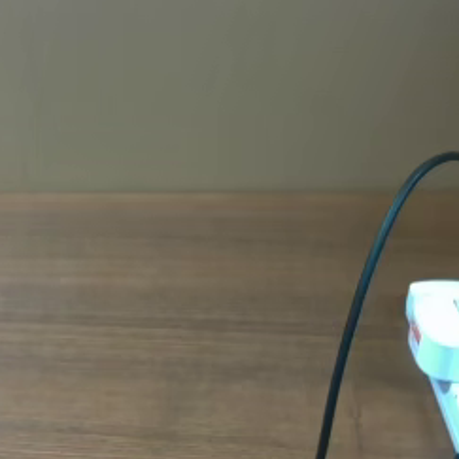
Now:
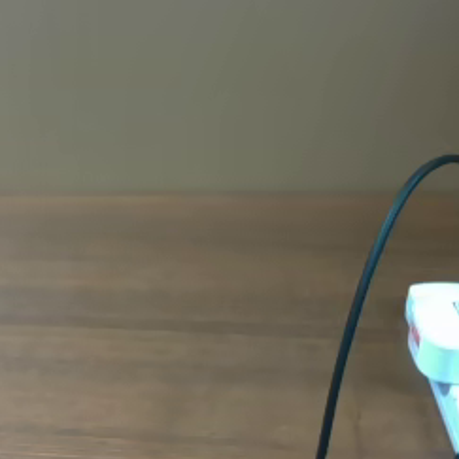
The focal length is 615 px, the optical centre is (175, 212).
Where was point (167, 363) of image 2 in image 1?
[167, 361]
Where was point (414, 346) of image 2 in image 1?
[415, 344]
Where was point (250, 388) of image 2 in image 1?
[250, 386]
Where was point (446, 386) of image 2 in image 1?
[447, 384]
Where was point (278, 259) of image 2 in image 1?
[278, 257]
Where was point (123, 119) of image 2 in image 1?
[123, 117]
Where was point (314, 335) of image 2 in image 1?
[314, 333]
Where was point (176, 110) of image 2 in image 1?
[176, 108]
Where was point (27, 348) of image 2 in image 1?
[27, 346]
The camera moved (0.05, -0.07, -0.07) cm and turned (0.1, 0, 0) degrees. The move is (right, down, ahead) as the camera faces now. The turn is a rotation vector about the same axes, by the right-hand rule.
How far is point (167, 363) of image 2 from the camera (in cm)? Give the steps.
In image 1: (167, 361)
Lens distortion: small
Corrected for the turn = (167, 361) rotated by (-0.1, 0, 0) degrees = (167, 362)
Disparity in y = 362 − 363 = -1 px, too small to triangulate
Estimated depth ≈ 39.6 cm
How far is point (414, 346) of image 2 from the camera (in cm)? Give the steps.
In image 1: (415, 344)
Lens distortion: small
Corrected for the turn = (415, 344) rotated by (-0.1, 0, 0) degrees = (415, 345)
Disparity in x = 415 − 414 = 1 px, too small to triangulate
Estimated depth ≈ 34.7 cm
